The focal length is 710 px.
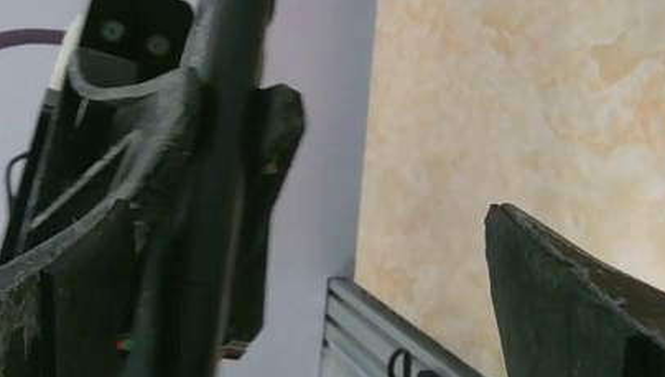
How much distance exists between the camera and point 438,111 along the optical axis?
609mm

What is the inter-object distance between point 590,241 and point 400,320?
257mm

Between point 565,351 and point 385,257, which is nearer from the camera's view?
point 565,351

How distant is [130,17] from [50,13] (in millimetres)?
427

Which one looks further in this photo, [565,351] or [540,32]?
[540,32]

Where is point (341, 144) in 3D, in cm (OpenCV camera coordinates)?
(1.0, -5.0, 78.7)

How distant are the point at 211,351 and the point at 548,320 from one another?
0.195ft

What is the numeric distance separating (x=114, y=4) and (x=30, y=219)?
0.350 feet

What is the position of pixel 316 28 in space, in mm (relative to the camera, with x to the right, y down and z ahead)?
(-17, -171, 749)

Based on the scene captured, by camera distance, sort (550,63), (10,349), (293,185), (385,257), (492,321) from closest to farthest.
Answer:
(10,349) → (550,63) → (492,321) → (385,257) → (293,185)

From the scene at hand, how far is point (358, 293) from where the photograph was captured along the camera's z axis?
74.9cm

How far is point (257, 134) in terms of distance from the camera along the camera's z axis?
148mm

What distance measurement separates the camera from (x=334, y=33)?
75.8 centimetres

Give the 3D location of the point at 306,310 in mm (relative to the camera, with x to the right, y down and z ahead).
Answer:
(-29, 134, 812)

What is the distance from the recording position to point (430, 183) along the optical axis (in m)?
0.622

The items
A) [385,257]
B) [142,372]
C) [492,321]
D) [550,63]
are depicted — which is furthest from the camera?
[385,257]

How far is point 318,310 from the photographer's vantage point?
2.688ft

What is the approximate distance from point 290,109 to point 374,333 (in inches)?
22.90

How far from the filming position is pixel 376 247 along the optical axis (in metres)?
0.714

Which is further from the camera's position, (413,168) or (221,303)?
(413,168)

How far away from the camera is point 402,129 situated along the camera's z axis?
66.6 cm

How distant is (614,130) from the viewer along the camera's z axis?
430 mm

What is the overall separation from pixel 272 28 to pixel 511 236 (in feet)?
2.083
